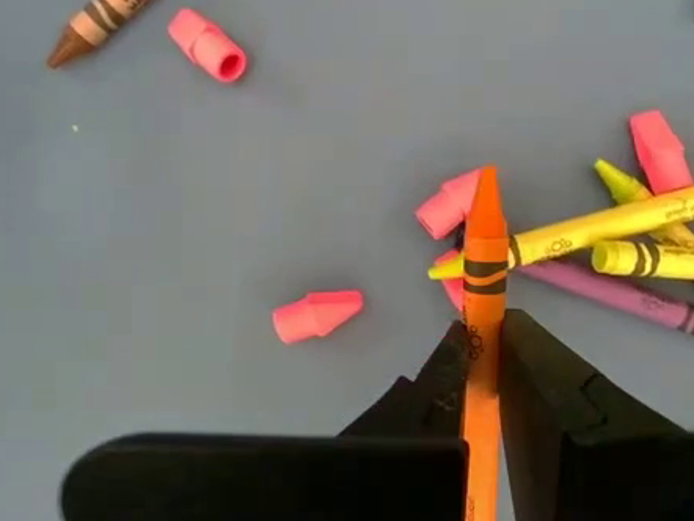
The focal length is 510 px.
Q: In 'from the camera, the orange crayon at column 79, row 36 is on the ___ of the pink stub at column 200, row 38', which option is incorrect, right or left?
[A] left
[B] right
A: B
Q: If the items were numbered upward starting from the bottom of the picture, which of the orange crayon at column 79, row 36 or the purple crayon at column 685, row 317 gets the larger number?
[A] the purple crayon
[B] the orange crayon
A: B
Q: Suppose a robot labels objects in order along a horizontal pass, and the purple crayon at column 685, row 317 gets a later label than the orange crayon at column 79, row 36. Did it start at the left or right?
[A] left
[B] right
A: A
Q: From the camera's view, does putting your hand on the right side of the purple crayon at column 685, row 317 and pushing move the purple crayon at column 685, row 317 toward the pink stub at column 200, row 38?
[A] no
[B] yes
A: B
